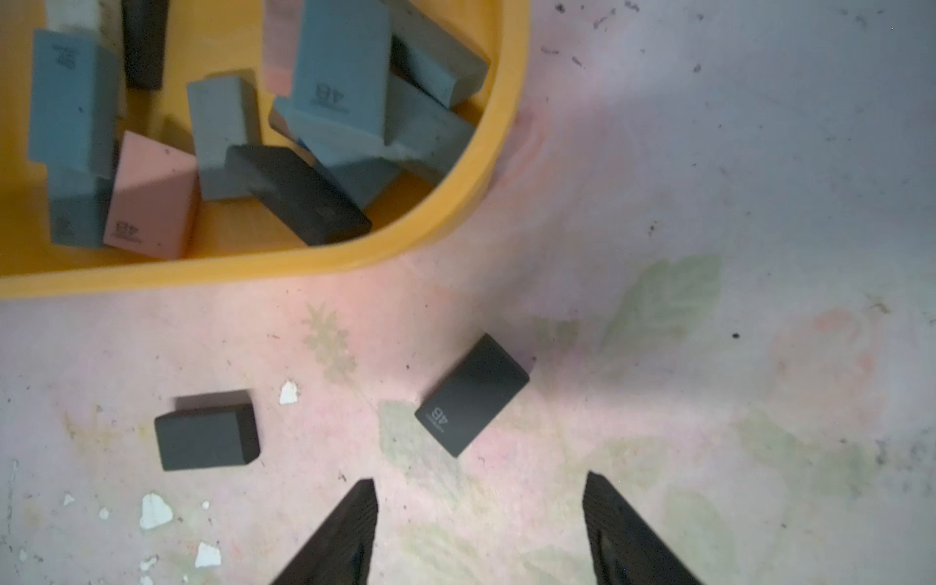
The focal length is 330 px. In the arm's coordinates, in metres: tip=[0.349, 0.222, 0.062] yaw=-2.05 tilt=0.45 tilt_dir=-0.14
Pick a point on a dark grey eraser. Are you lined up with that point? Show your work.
Dark grey eraser: pixel (485, 380)
Going straight down, the gripper lands at: (489, 432)
Error right in the picture ≈ -0.001 m
Error up in the picture ≈ 0.020 m
Picture right, in the arm's axes = (cos(yaw), sin(yaw)) = (cos(-2.05), sin(-2.05)) = (-0.461, -0.887)
Picture up, in the arm's axes = (-sin(yaw), cos(yaw)) = (0.887, -0.461)
Move = error right × picture right + error up × picture up = -0.001 × (-0.461, -0.887) + 0.020 × (0.887, -0.461) = (0.018, -0.008) m
Target = tip + move = (0.349, 0.222) + (0.018, -0.008) = (0.367, 0.214) m
Distance to move = √(0.018² + (-0.008)²) = 0.01970 m
Lined up (within 0.02 m)? 0.01970 < 0.02, so yes
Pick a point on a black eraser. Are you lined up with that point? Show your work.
Black eraser: pixel (310, 205)
Going straight down, the gripper lands at: (489, 432)
Error right in the picture ≈ -0.059 m
Error up in the picture ≈ 0.081 m
Picture right, in the arm's axes = (cos(yaw), sin(yaw)) = (cos(-2.05), sin(-2.05)) = (-0.461, -0.887)
Picture up, in the arm's axes = (-sin(yaw), cos(yaw)) = (0.887, -0.461)
Move = error right × picture right + error up × picture up = -0.059 × (-0.461, -0.887) + 0.081 × (0.887, -0.461) = (0.099, 0.015) m
Target = tip + move = (0.349, 0.222) + (0.099, 0.015) = (0.448, 0.237) m
Distance to move = √(0.099² + 0.015²) = 0.100 m
Lined up (within 0.02 m)? 0.100 ≥ 0.02, so no
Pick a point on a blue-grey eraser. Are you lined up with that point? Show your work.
Blue-grey eraser: pixel (222, 98)
Going straight down, the gripper lands at: (489, 432)
Error right in the picture ≈ -0.108 m
Error up in the picture ≈ 0.126 m
Picture right, in the arm's axes = (cos(yaw), sin(yaw)) = (cos(-2.05), sin(-2.05)) = (-0.461, -0.887)
Picture up, in the arm's axes = (-sin(yaw), cos(yaw)) = (0.887, -0.461)
Move = error right × picture right + error up × picture up = -0.108 × (-0.461, -0.887) + 0.126 × (0.887, -0.461) = (0.162, 0.038) m
Target = tip + move = (0.349, 0.222) + (0.162, 0.038) = (0.511, 0.260) m
Distance to move = √(0.162² + 0.038²) = 0.166 m
Lined up (within 0.02 m)? 0.166 ≥ 0.02, so no
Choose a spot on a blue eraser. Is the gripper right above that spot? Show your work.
Blue eraser: pixel (342, 57)
Going straight down, the gripper lands at: (489, 432)
Error right in the picture ≈ -0.038 m
Error up in the picture ≈ 0.116 m
Picture right, in the arm's axes = (cos(yaw), sin(yaw)) = (cos(-2.05), sin(-2.05)) = (-0.461, -0.887)
Picture up, in the arm's axes = (-sin(yaw), cos(yaw)) = (0.887, -0.461)
Move = error right × picture right + error up × picture up = -0.038 × (-0.461, -0.887) + 0.116 × (0.887, -0.461) = (0.120, -0.020) m
Target = tip + move = (0.349, 0.222) + (0.120, -0.020) = (0.469, 0.202) m
Distance to move = √(0.120² + (-0.020)²) = 0.122 m
Lined up (within 0.02 m)? 0.122 ≥ 0.02, so no
